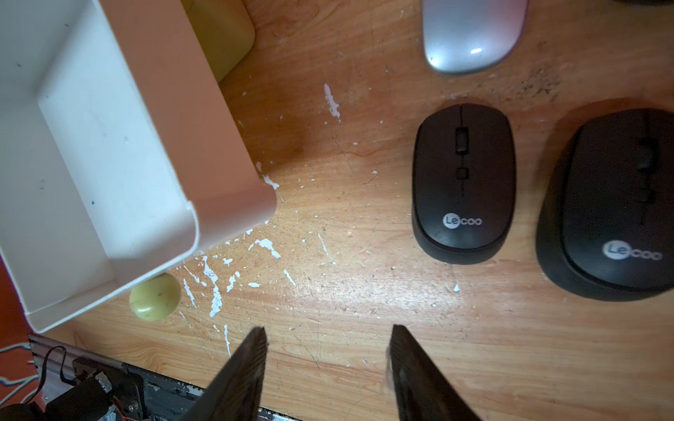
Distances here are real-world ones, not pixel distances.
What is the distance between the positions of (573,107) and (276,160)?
215 millimetres

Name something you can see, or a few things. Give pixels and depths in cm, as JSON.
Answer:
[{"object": "silver mouse", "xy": [474, 35], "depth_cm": 13.9}, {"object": "black mouse", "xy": [461, 181], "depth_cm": 14.5}]

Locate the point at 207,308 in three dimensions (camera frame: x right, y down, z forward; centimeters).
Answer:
(-15.1, 11.6, 28.8)

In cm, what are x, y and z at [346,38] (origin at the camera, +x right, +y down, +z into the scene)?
(1.2, -12.3, 18.6)

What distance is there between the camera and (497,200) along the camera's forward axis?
0.140 m

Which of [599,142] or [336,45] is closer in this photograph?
[599,142]

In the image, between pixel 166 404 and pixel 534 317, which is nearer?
pixel 534 317

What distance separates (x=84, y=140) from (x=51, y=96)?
0.161 feet

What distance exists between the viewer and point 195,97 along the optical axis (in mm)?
121

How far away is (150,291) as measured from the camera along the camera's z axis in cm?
15.4

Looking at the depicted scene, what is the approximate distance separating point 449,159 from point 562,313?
123mm

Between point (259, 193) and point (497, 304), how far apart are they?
0.590ft

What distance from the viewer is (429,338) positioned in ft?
0.625

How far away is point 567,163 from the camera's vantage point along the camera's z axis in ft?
0.439

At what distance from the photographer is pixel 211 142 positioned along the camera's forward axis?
0.120 metres

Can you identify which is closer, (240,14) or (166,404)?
(240,14)

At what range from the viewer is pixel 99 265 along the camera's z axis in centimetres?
21.0

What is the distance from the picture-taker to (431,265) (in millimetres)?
183
